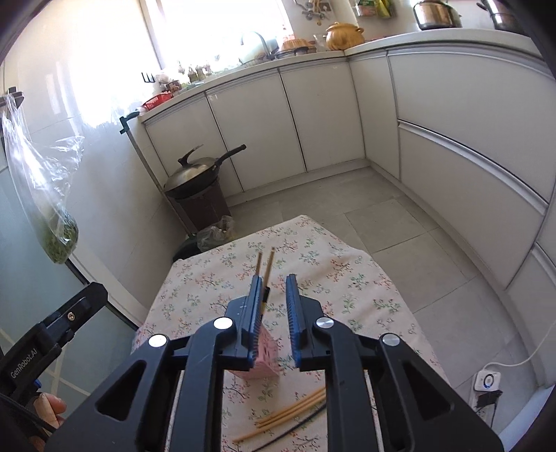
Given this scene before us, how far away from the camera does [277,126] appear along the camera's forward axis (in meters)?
1.077

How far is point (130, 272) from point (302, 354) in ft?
2.695

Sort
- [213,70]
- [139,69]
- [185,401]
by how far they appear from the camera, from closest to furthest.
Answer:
1. [185,401]
2. [139,69]
3. [213,70]

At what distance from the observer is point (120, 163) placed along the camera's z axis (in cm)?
72.2

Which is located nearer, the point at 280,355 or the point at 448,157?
the point at 280,355

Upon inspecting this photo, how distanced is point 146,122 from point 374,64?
1.215m

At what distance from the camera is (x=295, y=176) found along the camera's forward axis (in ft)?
4.206

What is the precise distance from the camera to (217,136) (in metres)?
1.067

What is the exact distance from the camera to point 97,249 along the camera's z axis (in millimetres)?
521

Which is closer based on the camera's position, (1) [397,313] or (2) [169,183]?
(1) [397,313]

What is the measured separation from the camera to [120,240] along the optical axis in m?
0.652

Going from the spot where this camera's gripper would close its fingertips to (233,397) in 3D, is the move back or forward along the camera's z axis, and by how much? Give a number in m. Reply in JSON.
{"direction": "forward", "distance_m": 0.154}

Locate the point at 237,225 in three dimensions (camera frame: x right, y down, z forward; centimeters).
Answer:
(-20.6, -2.4, 118.9)

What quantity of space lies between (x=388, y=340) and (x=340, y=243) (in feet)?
1.604

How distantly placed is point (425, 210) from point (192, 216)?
3.790ft

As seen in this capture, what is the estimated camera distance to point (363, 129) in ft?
3.624

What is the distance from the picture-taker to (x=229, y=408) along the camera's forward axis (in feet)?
0.872

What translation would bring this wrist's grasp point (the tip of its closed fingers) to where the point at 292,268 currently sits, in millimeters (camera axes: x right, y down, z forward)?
(40, 49, 343)

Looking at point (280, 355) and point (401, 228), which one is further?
point (401, 228)

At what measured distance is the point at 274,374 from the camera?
0.968 ft

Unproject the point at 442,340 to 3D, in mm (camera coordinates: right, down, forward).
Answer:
(494, 323, 418)

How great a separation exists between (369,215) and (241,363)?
0.999 metres

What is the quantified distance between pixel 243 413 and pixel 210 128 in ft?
3.917

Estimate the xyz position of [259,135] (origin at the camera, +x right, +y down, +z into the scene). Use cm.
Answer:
(-8.3, -51.9, 109.9)

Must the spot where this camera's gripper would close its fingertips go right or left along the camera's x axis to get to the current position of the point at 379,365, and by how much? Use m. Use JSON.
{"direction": "right", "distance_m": 0.035}

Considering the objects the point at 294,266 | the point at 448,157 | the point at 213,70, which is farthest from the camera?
the point at 213,70

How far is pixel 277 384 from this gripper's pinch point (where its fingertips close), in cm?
27.2
